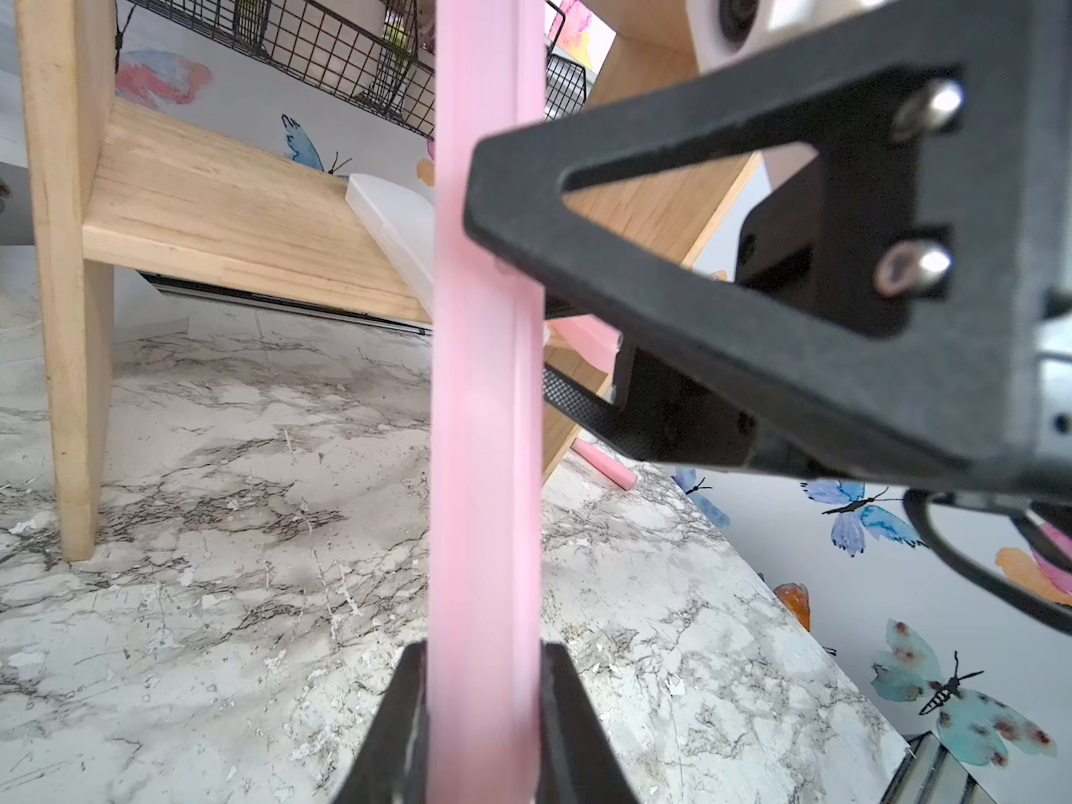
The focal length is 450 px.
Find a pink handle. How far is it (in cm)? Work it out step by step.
Position in the image: (488, 350)
Edge pixels: (432, 401), (541, 402)
Size in the image = sqrt((541 - 432)^2 + (402 - 401)^2) = 109 px
True size: about 1.9 cm
Depth = focal length * true size / size in the image = 450 * 1.9 / 109 = 7.8 cm
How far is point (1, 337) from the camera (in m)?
0.366
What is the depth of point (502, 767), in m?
0.073
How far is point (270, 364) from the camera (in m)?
0.516
